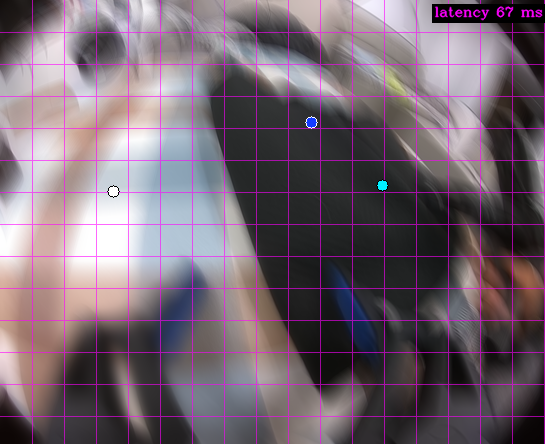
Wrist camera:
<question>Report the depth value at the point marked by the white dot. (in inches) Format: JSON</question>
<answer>{"estimate_in": 6.4}</answer>
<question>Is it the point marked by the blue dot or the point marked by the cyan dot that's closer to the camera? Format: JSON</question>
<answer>{"estimate": "point marked by the cyan dot"}</answer>
